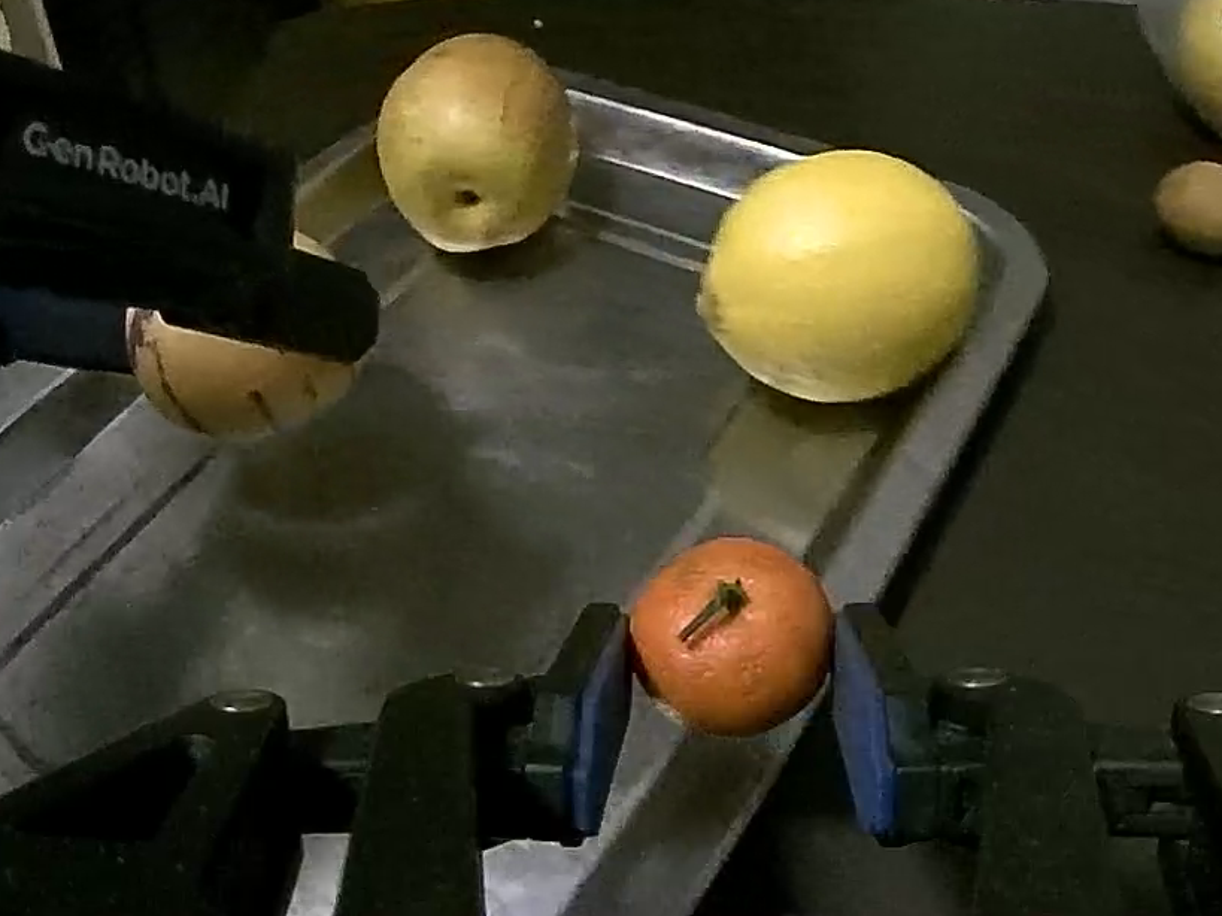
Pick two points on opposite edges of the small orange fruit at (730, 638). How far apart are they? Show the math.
Real span ≈ 2.5 cm
Edges: (664, 705), (804, 565)
Span in pixels = √((804 - 664)² + (705 - 565)²) = 198 px
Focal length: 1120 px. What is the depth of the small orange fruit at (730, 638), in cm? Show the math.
Depth = focal length · real span / span in pixels = 1120 · 2.5 / 198 = 14.1 cm
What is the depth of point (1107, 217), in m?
0.32
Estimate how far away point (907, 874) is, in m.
0.18
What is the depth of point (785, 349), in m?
0.23
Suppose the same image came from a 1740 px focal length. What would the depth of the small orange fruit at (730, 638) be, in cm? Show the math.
Depth = focal length · real span / span in pixels = 1740 · 2.5 / 198 = 22.0 cm
